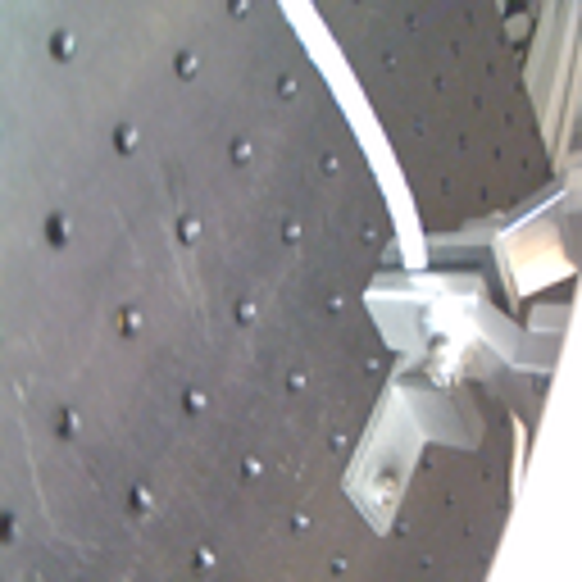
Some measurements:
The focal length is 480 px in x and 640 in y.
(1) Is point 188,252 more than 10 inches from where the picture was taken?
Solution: no
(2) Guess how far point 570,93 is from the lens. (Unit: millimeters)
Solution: 356 millimeters
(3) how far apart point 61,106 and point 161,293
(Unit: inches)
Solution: 1.7 inches
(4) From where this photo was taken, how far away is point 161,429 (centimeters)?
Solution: 12.4 centimeters
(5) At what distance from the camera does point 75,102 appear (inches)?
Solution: 4.3 inches
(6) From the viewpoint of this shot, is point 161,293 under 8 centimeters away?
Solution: no
